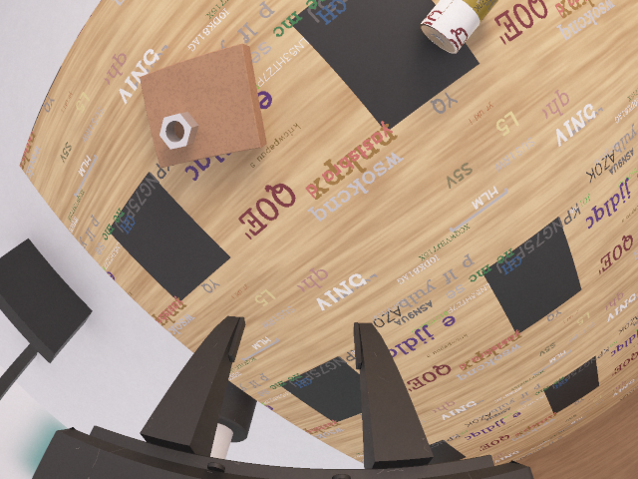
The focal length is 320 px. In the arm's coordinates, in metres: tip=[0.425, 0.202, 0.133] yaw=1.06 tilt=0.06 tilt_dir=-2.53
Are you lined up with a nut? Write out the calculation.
Nut: pixel (170, 133)
Spot straight below the gripper: (323, 206)
Offset right in the image ~ -0.120 m
Offset up in the image ~ 0.067 m
Image right, in the arm's axes = (cos(yaw), sin(yaw)) = (cos(1.06), sin(1.06)) = (0.489, 0.872)
Image up, in the arm's axes = (-sin(yaw), cos(yaw)) = (-0.872, 0.489)
Move = offset right * image right + offset up * image up = -0.120 * (0.489, 0.872) + 0.067 * (-0.872, 0.489) = (-0.117, -0.072) m
New position = tip + move = (0.425, 0.202) + (-0.117, -0.072) = (0.308, 0.130) m
Length of the move = sqrt((-0.117)**2 + (-0.072)**2) = 0.137 m
Lined up (within 0.02 m)? 0.137 >= 0.02, so no
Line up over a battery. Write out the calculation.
Battery: pixel (455, 22)
Spot straight below the gripper: (323, 206)
Offset right in the image ~ 0.088 m
Offset up in the image ~ 0.152 m
Image right, in the arm's axes = (cos(yaw), sin(yaw)) = (cos(1.06), sin(1.06)) = (0.489, 0.872)
Image up, in the arm's axes = (-sin(yaw), cos(yaw)) = (-0.872, 0.489)
Move = offset right * image right + offset up * image up = 0.088 * (0.489, 0.872) + 0.152 * (-0.872, 0.489) = (-0.090, 0.151) m
New position = tip + move = (0.425, 0.202) + (-0.090, 0.151) = (0.335, 0.353) m
Length of the move = sqrt((-0.090)**2 + 0.151**2) = 0.176 m
Lined up to begin with (within 0.02 m)? 0.176 >= 0.02, so no
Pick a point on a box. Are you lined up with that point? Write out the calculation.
Box: pixel (209, 102)
Spot straight below the gripper: (323, 206)
Offset right in the image ~ -0.087 m
Offset up in the image ~ 0.089 m
Image right, in the arm's axes = (cos(yaw), sin(yaw)) = (cos(1.06), sin(1.06)) = (0.489, 0.872)
Image up, in the arm's axes = (-sin(yaw), cos(yaw)) = (-0.872, 0.489)
Move = offset right * image right + offset up * image up = -0.087 * (0.489, 0.872) + 0.089 * (-0.872, 0.489) = (-0.120, -0.032) m
New position = tip + move = (0.425, 0.202) + (-0.120, -0.032) = (0.305, 0.170) m
Length of the move = sqrt((-0.120)**2 + (-0.032)**2) = 0.124 m
Lined up (within 0.02 m)? 0.124 >= 0.02, so no
